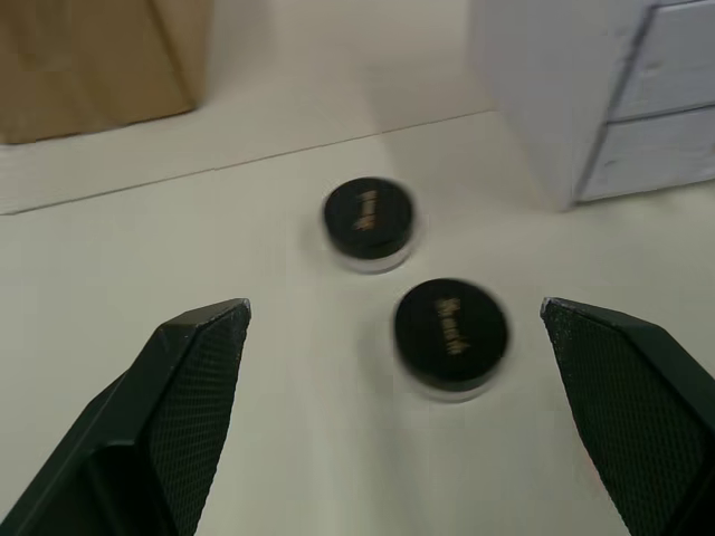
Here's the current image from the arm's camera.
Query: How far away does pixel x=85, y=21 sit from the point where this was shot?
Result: Around 11.9 inches
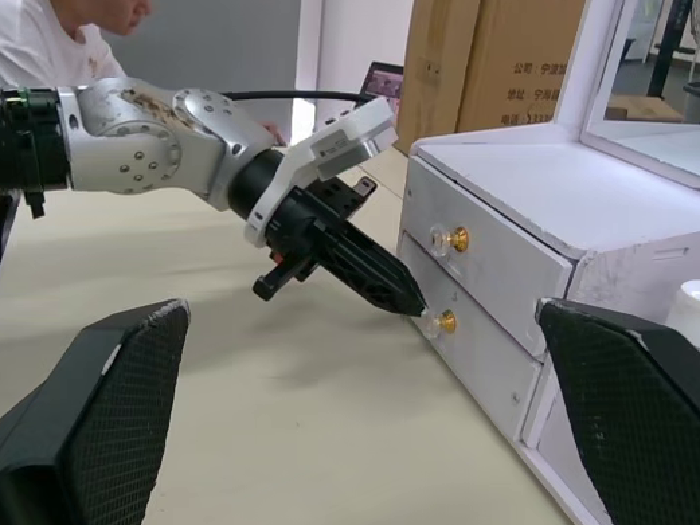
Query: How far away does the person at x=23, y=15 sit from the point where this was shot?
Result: Around 33.9 inches
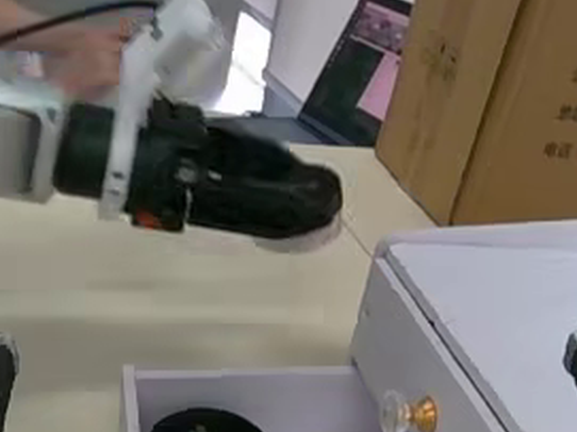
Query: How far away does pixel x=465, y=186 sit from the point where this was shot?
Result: Around 26.0 inches
